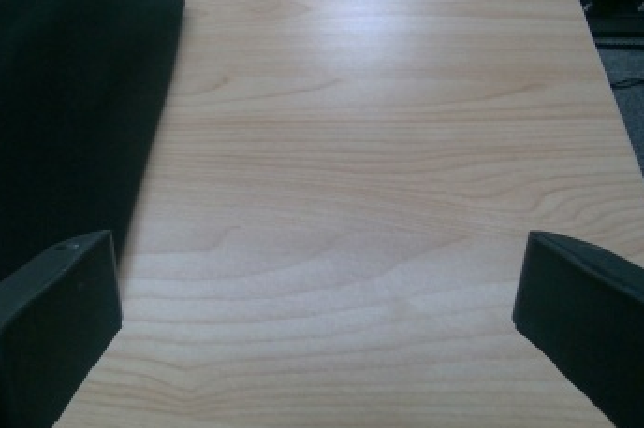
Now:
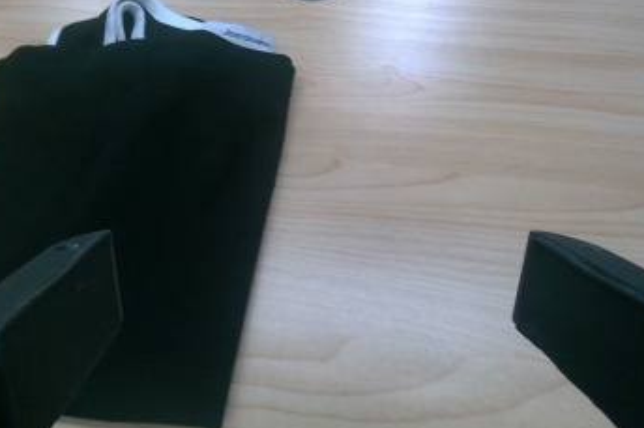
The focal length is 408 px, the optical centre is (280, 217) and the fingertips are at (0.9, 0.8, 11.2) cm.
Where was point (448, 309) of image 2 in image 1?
[326, 195]
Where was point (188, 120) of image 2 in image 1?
[72, 44]
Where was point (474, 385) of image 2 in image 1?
[348, 259]
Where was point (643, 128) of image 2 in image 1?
[511, 28]
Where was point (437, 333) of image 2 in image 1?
[316, 217]
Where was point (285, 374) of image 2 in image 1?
[170, 266]
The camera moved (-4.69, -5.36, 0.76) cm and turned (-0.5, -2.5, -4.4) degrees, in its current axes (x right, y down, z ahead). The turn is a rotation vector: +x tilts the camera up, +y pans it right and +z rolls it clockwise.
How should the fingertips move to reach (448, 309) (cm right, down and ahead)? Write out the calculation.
Same point in image 1: (326, 195)
Lens distortion: small
With the camera's turn undone = (326, 195) rotated by (0.5, 2.5, 4.4) degrees = (346, 196)
Parallax in y = 196 - 309 = -113 px
Pixels from centre = 196 - 217 = -21 px
Depth = (focal length * move down - pixels from centre * move ahead) / parallax = (408 * (-5.36) - (-21) * 0.76) / (-113) = (-2186.88 - (-15.96)) / (-113) = -2170.92 / (-113) = 19.2 cm
Right of the camera = (x - centre x) * depth / focal length = (448 - 280) * 19.2 / 408 = 7.9 cm
Down from the camera = (y - centre y) * depth / focal length = (309 - 217) * 19.2 / 408 = 4.3 cm
Offset = (right, down, depth) - fingertips = (7.9, 4.3, 19.2) - (0.9, 0.8, 11.2) = (7.0, 3.5, 8.0) cm
Between the fingers? no
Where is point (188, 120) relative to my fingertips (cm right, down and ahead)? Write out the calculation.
Same point in image 1: (72, 44)
Lens distortion: small
With the camera's turn undone = (72, 44) rotated by (0.5, 2.5, 4.4) degrees = (107, 29)
Parallax in y = 29 - 120 = -91 px
Pixels from centre = 29 - 217 = -188 px
Depth = (focal length * move down - pixels from centre * move ahead) / parallax = (408 * (-5.36) - (-188) * 0.76) / (-91) = (-2186.88 - (-142.88)) / (-91) = -2044 / (-91) = 22.5 cm
Right of the camera = (x - centre x) * depth / focal length = (188 - 280) * 22.5 / 408 = -5.1 cm
Down from the camera = (y - centre y) * depth / focal length = (120 - 217) * 22.5 / 408 = -5.3 cm
Offset = (right, down, depth) - fingertips = (-5.1, -5.3, 22.5) - (0.9, 0.8, 11.2) = (-6.0, -6.1, 11.3) cm
Between the fingers? no
